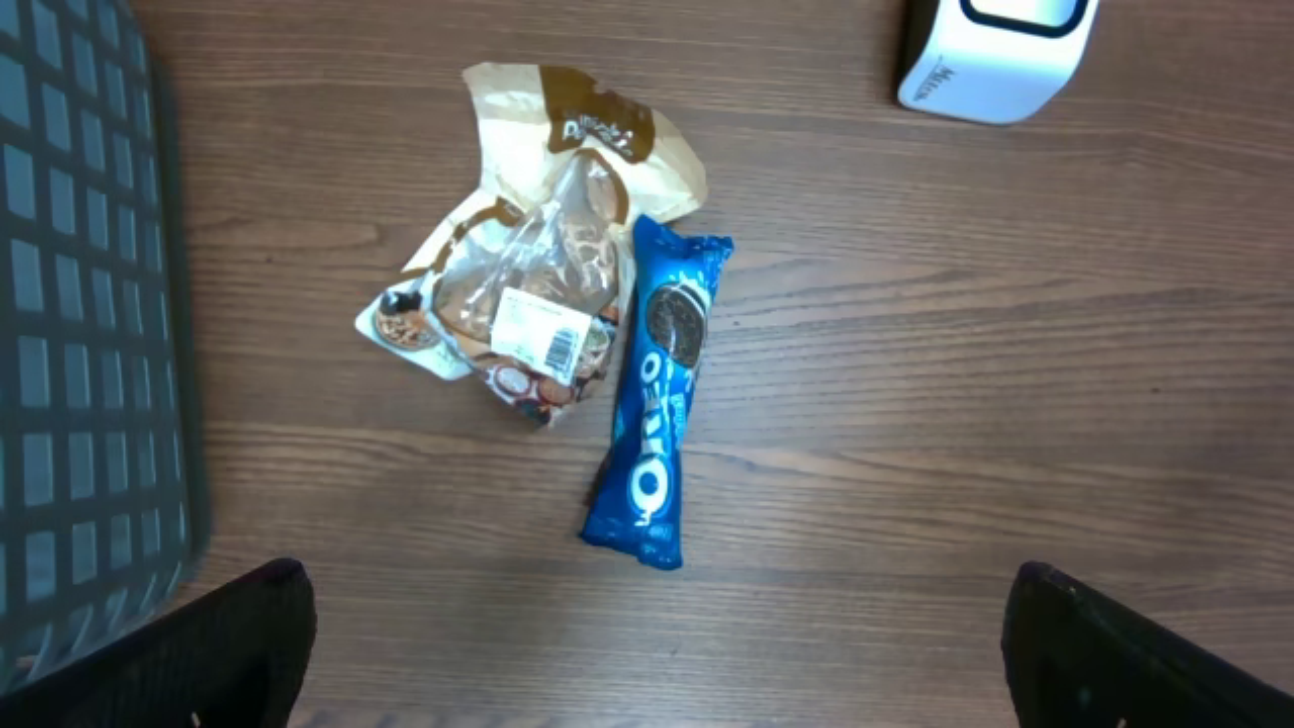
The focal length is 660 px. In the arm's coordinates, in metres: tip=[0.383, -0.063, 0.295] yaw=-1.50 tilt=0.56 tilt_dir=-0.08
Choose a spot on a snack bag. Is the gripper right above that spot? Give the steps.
Snack bag: at (500, 312)
Spot straight below the gripper: (601, 468)
Gap right in the picture ≈ -0.055 m
Gap up in the picture ≈ 0.085 m
Picture right, in the arm's axes = (cos(yaw), sin(yaw)) = (cos(-1.50), sin(-1.50)) = (0.071, -0.997)
Picture up, in the arm's axes = (-sin(yaw), cos(yaw)) = (0.997, 0.071)
Move = gap right × picture right + gap up × picture up = -0.055 × (0.071, -0.997) + 0.085 × (0.997, 0.071) = (0.081, 0.061) m
Goal = tip + move = (0.383, -0.063) + (0.081, 0.061) = (0.464, -0.002) m
Distance to move = √(0.081² + 0.061²) = 0.101 m
Lined up (within 0.02 m)? 0.101 ≥ 0.02, so no
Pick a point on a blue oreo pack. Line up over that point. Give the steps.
Blue oreo pack: at (635, 514)
Spot straight below the gripper: (601, 468)
Gap right in the picture ≈ 0.018 m
Gap up in the picture ≈ -0.022 m
Picture right, in the arm's axes = (cos(yaw), sin(yaw)) = (cos(-1.50), sin(-1.50)) = (0.071, -0.997)
Picture up, in the arm's axes = (-sin(yaw), cos(yaw)) = (0.997, 0.071)
Move = gap right × picture right + gap up × picture up = 0.018 × (0.071, -0.997) + (-0.022) × (0.997, 0.071) = (-0.021, -0.020) m
Goal = tip + move = (0.383, -0.063) + (-0.021, -0.020) = (0.362, -0.083) m
Distance to move = √((-0.021)² + (-0.020)²) = 0.029 m
Lined up before the move (within 0.02 m)? 0.029 ≥ 0.02, so no
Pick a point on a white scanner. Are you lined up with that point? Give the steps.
White scanner: at (995, 49)
Spot straight below the gripper: (601, 468)
Gap right in the picture ≈ 0.217 m
Gap up in the picture ≈ 0.238 m
Picture right, in the arm's axes = (cos(yaw), sin(yaw)) = (cos(-1.50), sin(-1.50)) = (0.071, -0.997)
Picture up, in the arm's axes = (-sin(yaw), cos(yaw)) = (0.997, 0.071)
Move = gap right × picture right + gap up × picture up = 0.217 × (0.071, -0.997) + 0.238 × (0.997, 0.071) = (0.253, -0.199) m
Goal = tip + move = (0.383, -0.063) + (0.253, -0.199) = (0.636, -0.262) m
Distance to move = √(0.253² + (-0.199)²) = 0.322 m
Lined up (within 0.02 m)? 0.322 ≥ 0.02, so no
